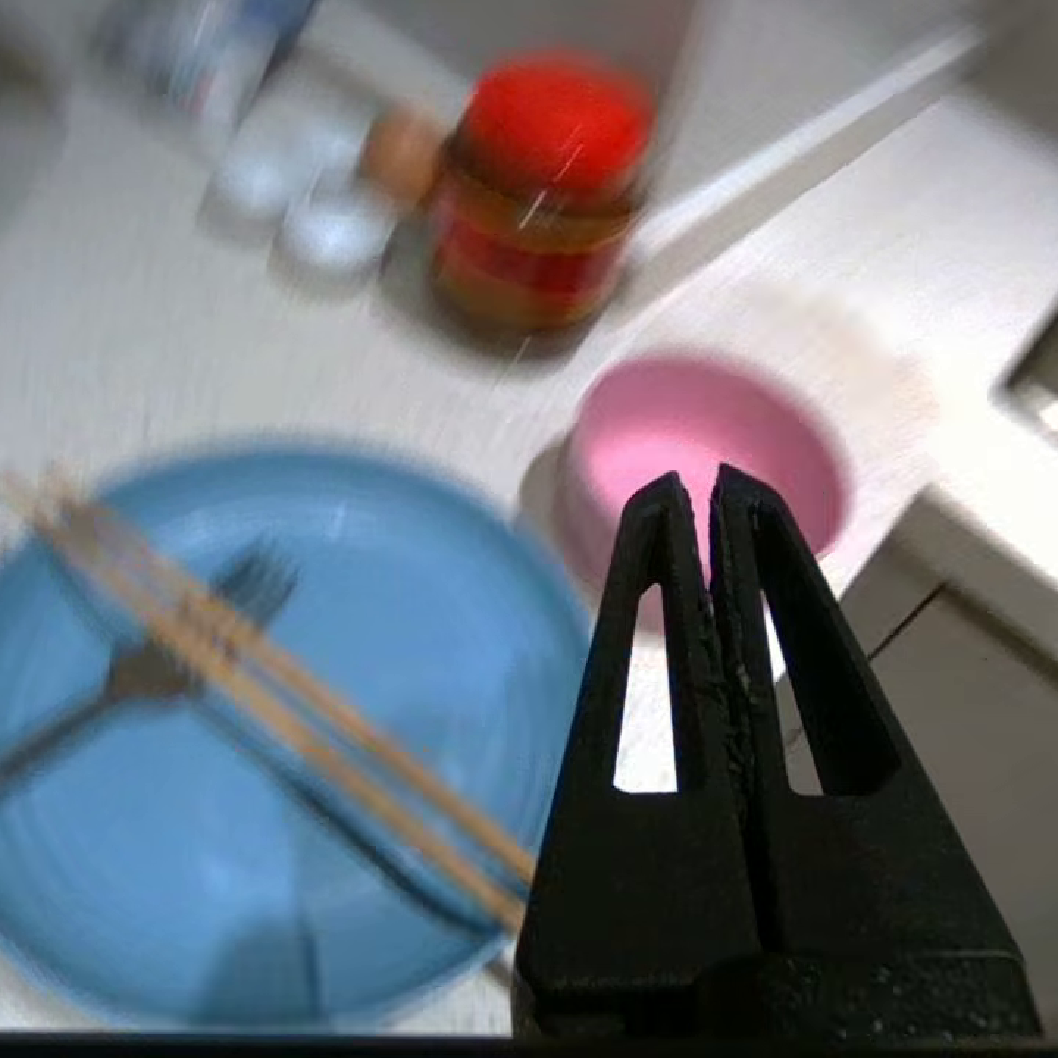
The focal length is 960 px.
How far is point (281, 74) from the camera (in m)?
0.509
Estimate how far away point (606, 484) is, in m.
0.407
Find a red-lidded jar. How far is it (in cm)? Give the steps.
Position in the image: (535, 193)
Edges: (502, 334), (573, 57)
Apparent size = √((573 - 502)² + (334 - 57)²) = 286 px
True size ≈ 12.3 cm
Distance = focal length × true size / apparent size = 960 × 12.3 / 286 = 41.3 cm
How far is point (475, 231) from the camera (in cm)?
39.8
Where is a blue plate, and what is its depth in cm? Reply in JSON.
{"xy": [171, 876], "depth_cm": 27.8}
